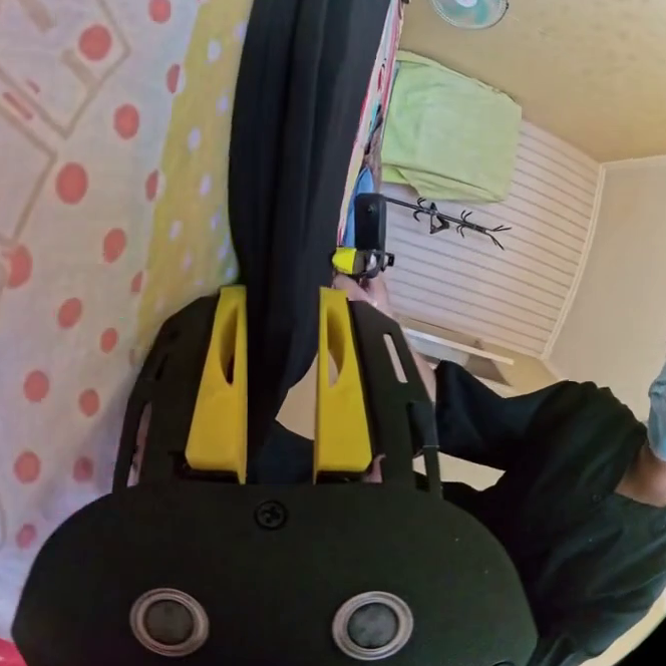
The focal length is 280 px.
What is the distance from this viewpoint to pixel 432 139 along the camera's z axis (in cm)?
156.2

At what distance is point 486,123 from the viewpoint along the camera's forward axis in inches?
58.24

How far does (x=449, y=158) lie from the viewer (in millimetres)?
1629

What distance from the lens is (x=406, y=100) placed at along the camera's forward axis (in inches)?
56.16

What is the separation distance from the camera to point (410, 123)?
1.51 meters

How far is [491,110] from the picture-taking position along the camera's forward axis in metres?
1.43

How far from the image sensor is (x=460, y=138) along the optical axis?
154.8 centimetres
